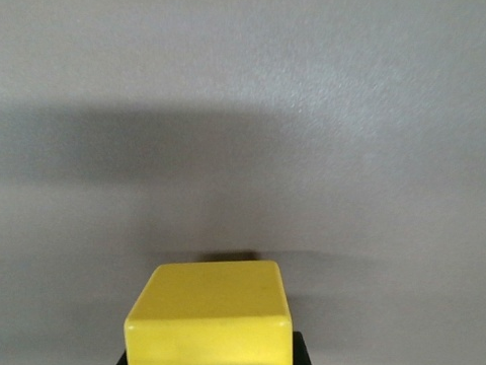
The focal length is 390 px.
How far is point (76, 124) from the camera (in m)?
0.160
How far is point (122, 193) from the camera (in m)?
0.166
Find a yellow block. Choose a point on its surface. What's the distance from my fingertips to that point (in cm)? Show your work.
Where the fingertips would meet: pixel (218, 350), depth ~ 16.4 cm
Yellow block: pixel (209, 324), depth ~ 11.4 cm
Ahead = object depth - fingertip depth = 11.4 - 16.4 = -5.0 cm
Right of the fingertips ~ 0.0 cm
Down from the fingertips ~ -2.5 cm
Total distance = sqrt(ahead**2 + right**2 + down**2) = sqrt((-5.0)**2 + 0.0**2 + (-2.5)**2) = 5.6 cm
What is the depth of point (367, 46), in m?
0.154
